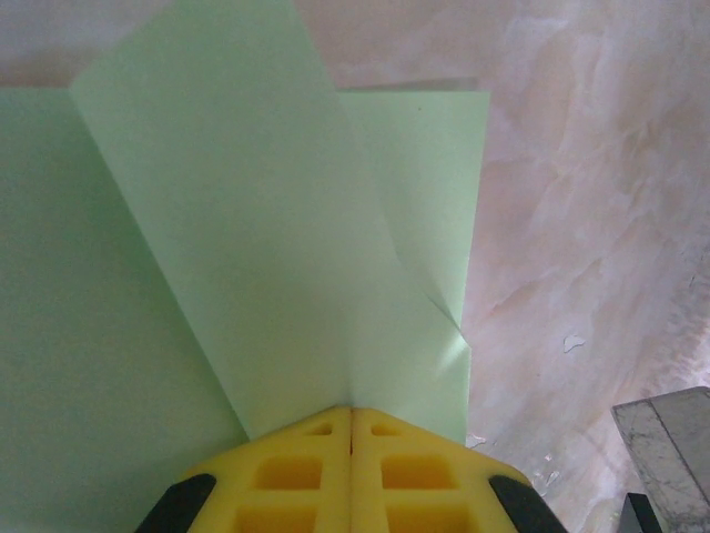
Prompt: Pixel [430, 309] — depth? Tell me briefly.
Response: Along the camera's viewing axis, pixel [430, 309] is 9.8 centimetres out.

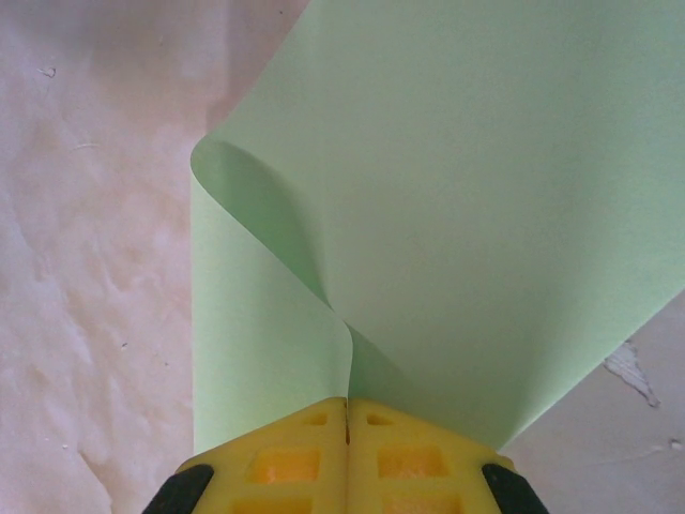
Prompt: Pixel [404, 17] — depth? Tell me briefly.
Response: Along the camera's viewing axis, pixel [404, 17] is 9.2 centimetres out.

